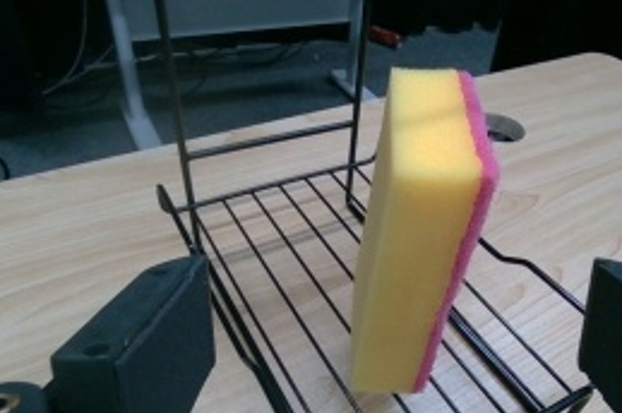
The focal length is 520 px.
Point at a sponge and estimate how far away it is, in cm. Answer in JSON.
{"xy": [435, 166], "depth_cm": 14.2}
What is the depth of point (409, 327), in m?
0.18
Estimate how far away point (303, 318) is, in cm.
28.2
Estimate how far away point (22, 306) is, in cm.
27.0
